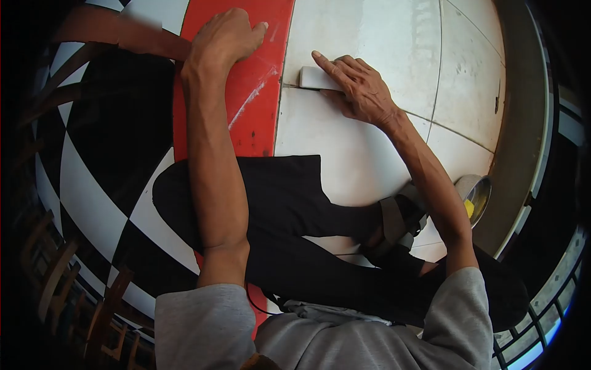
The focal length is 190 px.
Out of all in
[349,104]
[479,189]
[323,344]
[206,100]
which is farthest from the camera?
[479,189]

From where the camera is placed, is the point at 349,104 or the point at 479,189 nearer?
the point at 349,104

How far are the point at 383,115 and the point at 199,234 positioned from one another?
12.77 inches

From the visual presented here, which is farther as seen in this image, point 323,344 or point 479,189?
point 479,189

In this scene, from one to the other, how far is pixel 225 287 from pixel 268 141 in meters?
0.244

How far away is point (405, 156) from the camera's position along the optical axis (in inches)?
11.00

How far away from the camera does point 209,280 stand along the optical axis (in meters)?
0.190

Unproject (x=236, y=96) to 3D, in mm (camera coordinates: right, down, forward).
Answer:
(-108, -158, 280)

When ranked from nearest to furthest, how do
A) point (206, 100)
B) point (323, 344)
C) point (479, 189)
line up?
point (206, 100), point (323, 344), point (479, 189)

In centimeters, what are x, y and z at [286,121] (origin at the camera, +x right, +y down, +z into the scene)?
(-2.5, -12.2, 32.6)

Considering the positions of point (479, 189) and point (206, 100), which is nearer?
point (206, 100)

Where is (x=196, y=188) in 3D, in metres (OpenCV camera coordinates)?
(-0.121, -0.002, 0.197)

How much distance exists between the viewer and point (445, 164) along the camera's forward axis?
403 mm

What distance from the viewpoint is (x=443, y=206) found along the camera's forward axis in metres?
0.246

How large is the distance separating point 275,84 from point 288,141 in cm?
10.8

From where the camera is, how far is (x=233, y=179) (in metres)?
0.213

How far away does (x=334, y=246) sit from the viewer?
1.541 feet

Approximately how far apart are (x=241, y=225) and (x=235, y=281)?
0.251 feet

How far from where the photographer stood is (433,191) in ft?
0.840

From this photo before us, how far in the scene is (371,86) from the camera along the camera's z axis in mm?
238

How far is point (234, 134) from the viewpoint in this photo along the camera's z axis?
308 millimetres

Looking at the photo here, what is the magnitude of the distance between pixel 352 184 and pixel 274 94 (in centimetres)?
23.5

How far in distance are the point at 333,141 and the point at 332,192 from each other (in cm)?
10.2
